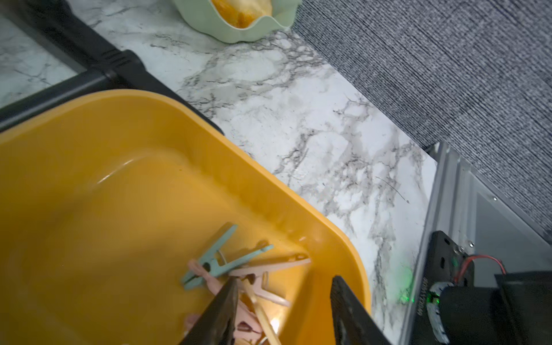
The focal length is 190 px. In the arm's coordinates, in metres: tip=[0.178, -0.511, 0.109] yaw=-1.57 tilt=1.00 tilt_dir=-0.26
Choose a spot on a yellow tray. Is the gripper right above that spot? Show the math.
Yellow tray: at (125, 183)
Where the gripper would land: (248, 284)
Gap right in the picture ≈ -0.108 m
Gap up in the picture ≈ 0.071 m
Picture right, in the arm's axes = (cos(yaw), sin(yaw)) = (cos(-1.57), sin(-1.57)) = (0.001, -1.000)
Picture up, in the arm's axes = (-sin(yaw), cos(yaw)) = (1.000, 0.001)
Move = gap right × picture right + gap up × picture up = -0.108 × (0.001, -1.000) + 0.071 × (1.000, 0.001) = (0.071, 0.108) m
Target = tip + move = (0.178, -0.511) + (0.071, 0.108) = (0.249, -0.403) m
Length of the move = √(0.071² + 0.108²) = 0.129 m
Lined up (within 0.02 m)? 0.129 ≥ 0.02, so no
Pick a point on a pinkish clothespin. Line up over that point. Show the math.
Pinkish clothespin: at (261, 270)
Where the gripper would land: (248, 284)
Gap right in the picture ≈ 0.011 m
Gap up in the picture ≈ 0.010 m
Picture right, in the arm's axes = (cos(yaw), sin(yaw)) = (cos(-1.57), sin(-1.57)) = (0.001, -1.000)
Picture up, in the arm's axes = (-sin(yaw), cos(yaw)) = (1.000, 0.001)
Move = gap right × picture right + gap up × picture up = 0.011 × (0.001, -1.000) + 0.010 × (1.000, 0.001) = (0.010, -0.011) m
Target = tip + move = (0.178, -0.511) + (0.010, -0.011) = (0.188, -0.522) m
Length of the move = √(0.010² + (-0.011)²) = 0.015 m
Already lined up (within 0.02 m)? 0.015 < 0.02, so yes
